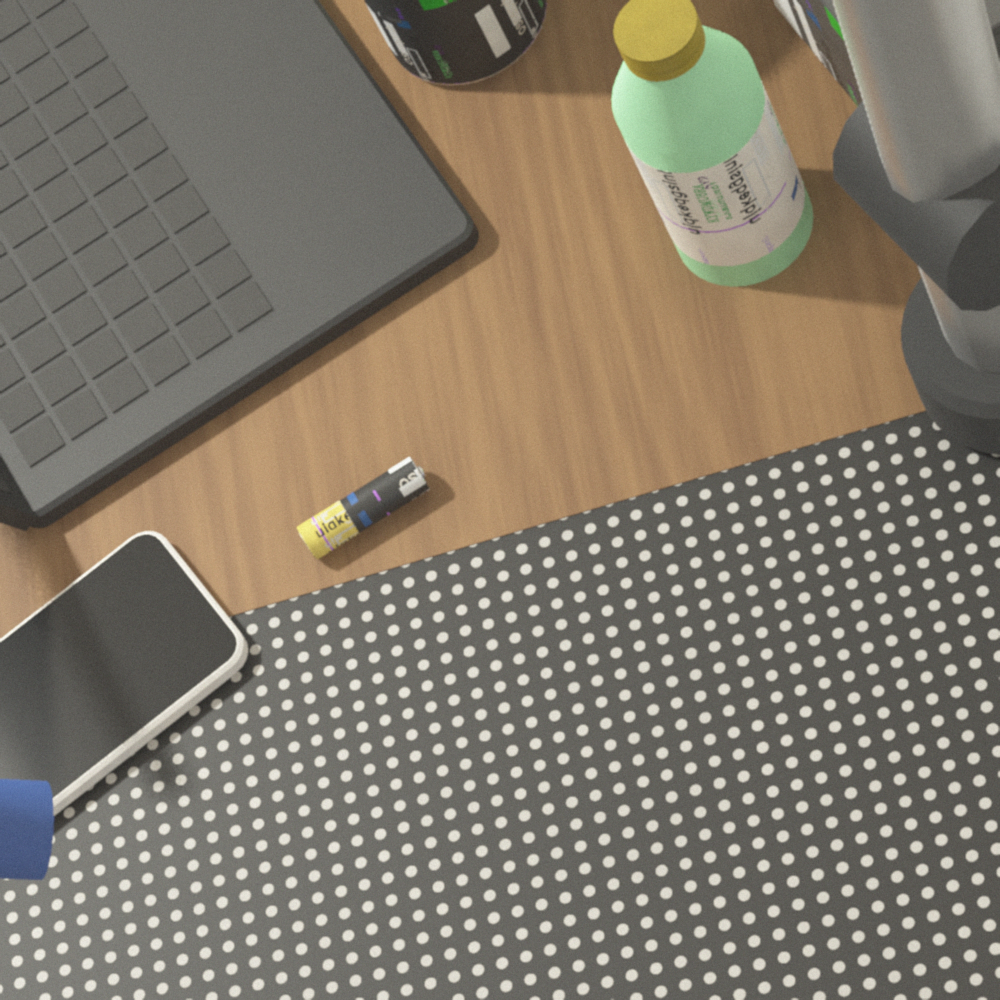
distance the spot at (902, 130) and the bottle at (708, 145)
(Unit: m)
Roughly 0.15 metres
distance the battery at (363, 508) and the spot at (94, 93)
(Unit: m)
Roughly 0.24 metres
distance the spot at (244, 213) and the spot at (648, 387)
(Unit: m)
Roughly 0.19 metres
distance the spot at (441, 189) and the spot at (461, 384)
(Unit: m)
Roughly 0.08 metres
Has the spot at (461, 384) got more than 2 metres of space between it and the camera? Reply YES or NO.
NO
